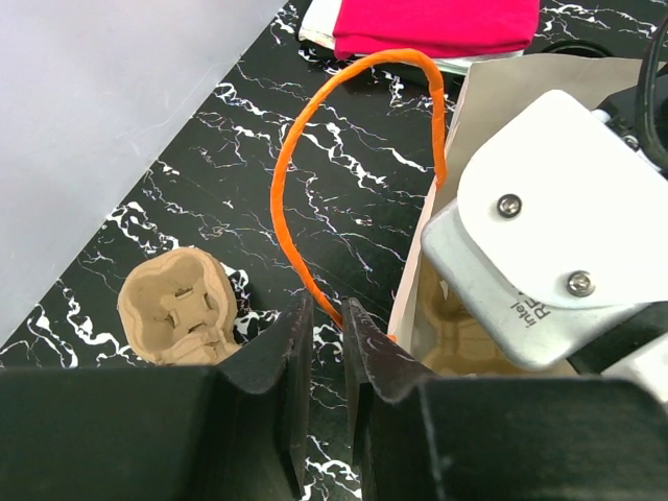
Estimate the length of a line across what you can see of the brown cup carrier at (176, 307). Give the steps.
Actual size ~ 11.6 cm
Endpoints: (119, 312), (235, 303)
Size in the image = sqrt((235 - 119)**2 + (312 - 303)**2) = 116 px
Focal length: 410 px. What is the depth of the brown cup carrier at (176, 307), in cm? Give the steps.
Distance = focal length * actual size / size in the image = 410 * 11.6 / 116 = 41.0 cm
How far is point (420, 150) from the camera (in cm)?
48.3
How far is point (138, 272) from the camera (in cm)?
41.1
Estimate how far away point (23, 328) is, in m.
0.495
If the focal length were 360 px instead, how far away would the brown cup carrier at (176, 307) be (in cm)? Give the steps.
Distance = focal length * actual size / size in the image = 360 * 11.6 / 116 = 36.0 cm
